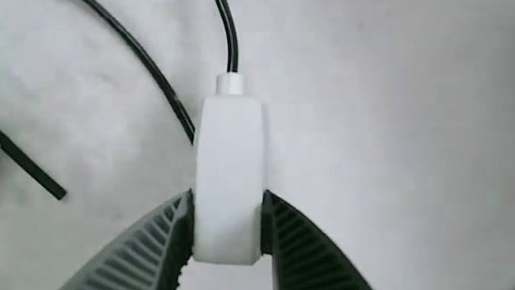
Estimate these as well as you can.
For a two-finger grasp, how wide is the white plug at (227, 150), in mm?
21 mm
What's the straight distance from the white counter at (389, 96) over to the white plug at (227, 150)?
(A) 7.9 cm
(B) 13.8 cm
A
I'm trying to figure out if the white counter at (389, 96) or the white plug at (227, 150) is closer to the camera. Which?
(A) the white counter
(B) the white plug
B
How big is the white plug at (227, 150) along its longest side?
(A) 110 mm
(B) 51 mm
B
